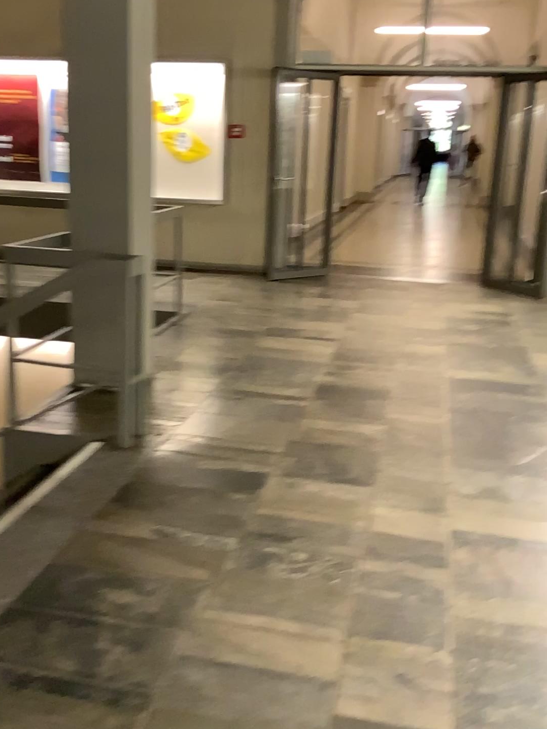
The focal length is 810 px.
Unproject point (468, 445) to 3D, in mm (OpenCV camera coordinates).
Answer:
(961, 400, 4034)

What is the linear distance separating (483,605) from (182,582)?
98cm

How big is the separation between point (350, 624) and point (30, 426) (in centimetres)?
210

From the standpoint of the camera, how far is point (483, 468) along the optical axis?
377 centimetres

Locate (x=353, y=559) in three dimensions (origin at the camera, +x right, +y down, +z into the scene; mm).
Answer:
(285, 693, 2910)

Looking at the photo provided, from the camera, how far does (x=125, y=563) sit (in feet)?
9.22

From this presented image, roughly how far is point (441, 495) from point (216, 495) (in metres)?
0.95

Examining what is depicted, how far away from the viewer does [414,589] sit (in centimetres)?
274

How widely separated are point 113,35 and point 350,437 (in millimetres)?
2450

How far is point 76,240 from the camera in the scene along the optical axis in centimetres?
435

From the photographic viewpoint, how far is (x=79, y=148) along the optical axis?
14.1 ft

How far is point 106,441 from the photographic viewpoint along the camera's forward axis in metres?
3.79

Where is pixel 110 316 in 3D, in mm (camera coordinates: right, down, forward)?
(-779, -230, 3839)

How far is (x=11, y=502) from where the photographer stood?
3.57 metres

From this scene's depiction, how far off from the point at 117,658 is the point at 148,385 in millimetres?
2507

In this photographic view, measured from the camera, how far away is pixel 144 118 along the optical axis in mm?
4447

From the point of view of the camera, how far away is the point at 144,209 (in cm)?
453
